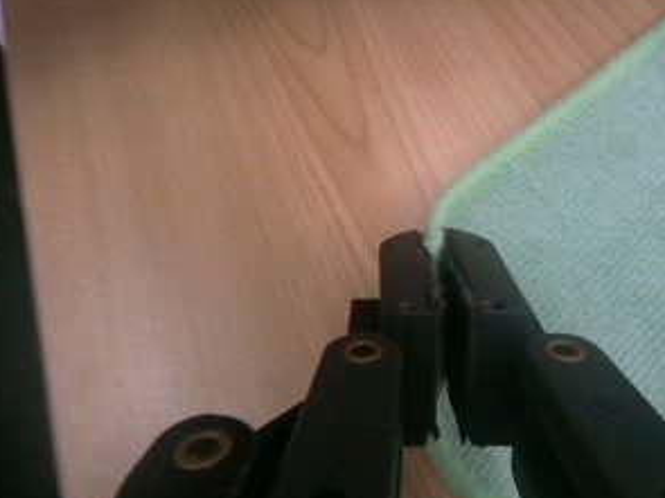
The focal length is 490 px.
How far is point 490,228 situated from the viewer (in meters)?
0.126

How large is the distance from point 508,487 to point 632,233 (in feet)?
0.249

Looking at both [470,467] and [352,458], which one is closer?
[352,458]

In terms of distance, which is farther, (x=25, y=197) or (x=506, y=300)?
(x=25, y=197)

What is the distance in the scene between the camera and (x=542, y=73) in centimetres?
14.5

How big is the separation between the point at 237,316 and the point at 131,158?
63mm

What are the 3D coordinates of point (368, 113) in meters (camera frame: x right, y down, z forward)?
(0.011, -0.041, 0.150)

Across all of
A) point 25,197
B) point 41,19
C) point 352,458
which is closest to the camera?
point 352,458

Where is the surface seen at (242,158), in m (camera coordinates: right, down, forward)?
(-0.026, -0.027, 0.150)

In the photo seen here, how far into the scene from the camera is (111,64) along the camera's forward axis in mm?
174

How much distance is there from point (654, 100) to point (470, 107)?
0.181ft

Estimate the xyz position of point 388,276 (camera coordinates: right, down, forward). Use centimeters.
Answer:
(1.0, 0.5, 8.6)

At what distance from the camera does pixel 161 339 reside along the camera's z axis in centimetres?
13.3

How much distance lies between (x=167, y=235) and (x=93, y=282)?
0.076ft

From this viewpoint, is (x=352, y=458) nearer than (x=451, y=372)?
Yes

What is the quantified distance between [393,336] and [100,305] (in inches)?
3.79

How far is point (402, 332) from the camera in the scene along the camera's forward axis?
7.5 cm

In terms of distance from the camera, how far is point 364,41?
0.161 metres

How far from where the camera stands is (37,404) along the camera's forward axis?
14.0cm

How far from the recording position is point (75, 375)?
0.134 m

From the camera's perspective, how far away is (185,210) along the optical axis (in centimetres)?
14.7

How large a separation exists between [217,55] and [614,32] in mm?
130

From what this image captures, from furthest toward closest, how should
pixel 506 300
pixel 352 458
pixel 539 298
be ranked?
1. pixel 539 298
2. pixel 506 300
3. pixel 352 458
